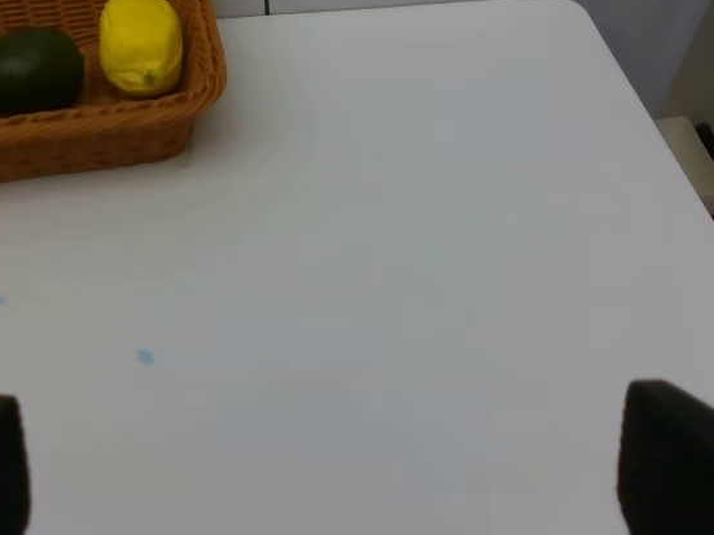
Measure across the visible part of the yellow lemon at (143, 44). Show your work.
True span ≈ 5.6 cm
Edges: (100, 44), (182, 44)
Apparent span = 182 - 100 = 82 px
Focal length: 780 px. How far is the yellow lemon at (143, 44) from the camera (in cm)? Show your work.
Distance from the camera = focal length * true span / apparent span = 780 * 5.6 / 82 = 53.3 cm
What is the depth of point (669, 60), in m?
0.767
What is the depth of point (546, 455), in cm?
40.2
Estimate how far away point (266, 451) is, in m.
0.407
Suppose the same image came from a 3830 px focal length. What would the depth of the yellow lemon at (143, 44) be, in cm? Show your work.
Distance from the camera = focal length * true span / apparent span = 3830 * 5.6 / 82 = 261.6 cm
